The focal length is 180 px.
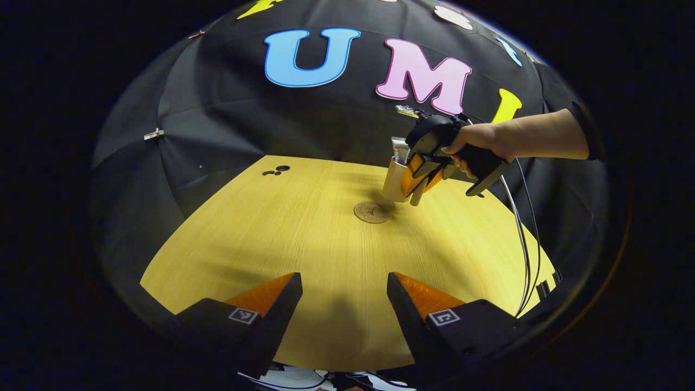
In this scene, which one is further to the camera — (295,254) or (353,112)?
(353,112)

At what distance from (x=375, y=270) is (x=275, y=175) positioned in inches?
17.72

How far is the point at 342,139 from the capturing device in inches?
24.69

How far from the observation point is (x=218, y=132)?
18.98 inches

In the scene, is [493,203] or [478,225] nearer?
[478,225]

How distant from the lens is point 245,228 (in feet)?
1.026

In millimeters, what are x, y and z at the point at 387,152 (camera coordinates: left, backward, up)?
(-163, -662, 214)

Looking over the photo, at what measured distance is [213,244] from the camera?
0.252 metres

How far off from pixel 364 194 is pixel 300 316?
1.286ft

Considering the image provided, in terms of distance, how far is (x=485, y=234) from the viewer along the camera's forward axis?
1.254 ft

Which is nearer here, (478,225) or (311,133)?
(478,225)

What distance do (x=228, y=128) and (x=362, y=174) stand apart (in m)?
0.568

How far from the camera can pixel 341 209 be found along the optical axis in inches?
16.71

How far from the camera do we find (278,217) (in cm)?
36.4

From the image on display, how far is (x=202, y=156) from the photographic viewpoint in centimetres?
48.3

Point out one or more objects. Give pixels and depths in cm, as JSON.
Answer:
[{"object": "round brown coaster", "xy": [371, 212], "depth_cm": 43.0}, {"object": "yellow wooden table", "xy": [283, 239], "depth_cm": 30.8}, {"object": "cup", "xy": [395, 182], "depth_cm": 38.7}]

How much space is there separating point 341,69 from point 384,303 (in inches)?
27.31

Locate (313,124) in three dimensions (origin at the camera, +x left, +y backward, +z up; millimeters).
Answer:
(127, -577, 311)
